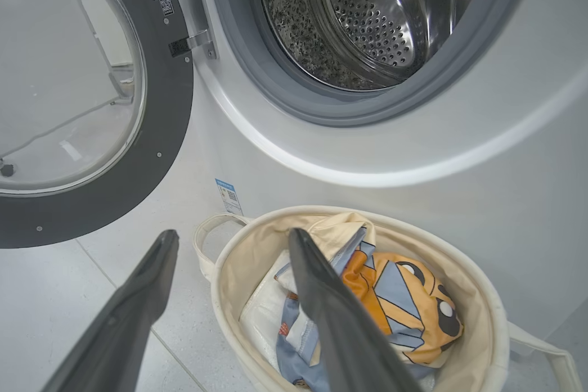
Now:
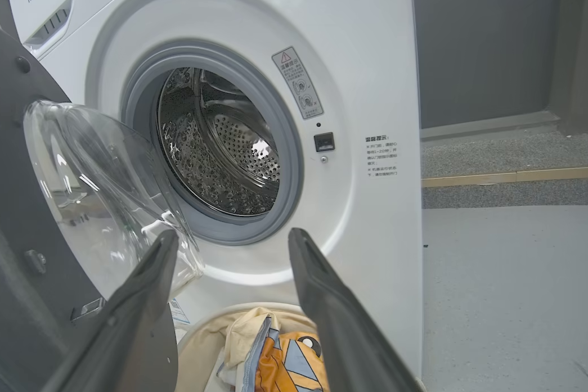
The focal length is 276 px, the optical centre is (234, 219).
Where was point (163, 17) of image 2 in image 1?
out of view
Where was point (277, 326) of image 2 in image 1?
[373, 240]
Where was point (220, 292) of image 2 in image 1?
[294, 188]
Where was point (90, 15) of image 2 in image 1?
out of view
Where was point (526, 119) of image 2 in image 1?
out of view
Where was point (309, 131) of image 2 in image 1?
out of view
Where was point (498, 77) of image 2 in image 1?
out of view
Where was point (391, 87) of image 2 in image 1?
out of view
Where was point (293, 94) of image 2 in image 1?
out of view
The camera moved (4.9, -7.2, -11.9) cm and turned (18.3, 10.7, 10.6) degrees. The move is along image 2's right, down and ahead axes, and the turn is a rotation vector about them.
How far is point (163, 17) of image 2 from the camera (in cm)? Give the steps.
In image 1: out of view, so can't triangulate
Depth by eye ~ 37.8 cm
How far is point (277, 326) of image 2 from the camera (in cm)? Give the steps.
In image 1: (373, 240)
Lens distortion: small
With the camera's turn undone = (373, 240) rotated by (-18.3, -10.7, -10.6) degrees = (329, 307)
Disparity in x = 329 - 277 = 52 px
Pixels from centre = 329 - 234 = 95 px
Depth = (focal length * move right - pixels from centre * move ahead) / disparity = (276 * 4.9 - 95 * (-11.9)) / 52 = (1352.4 - (-1130.5)) / 52 = 2482.9 / 52 = 47.7 cm
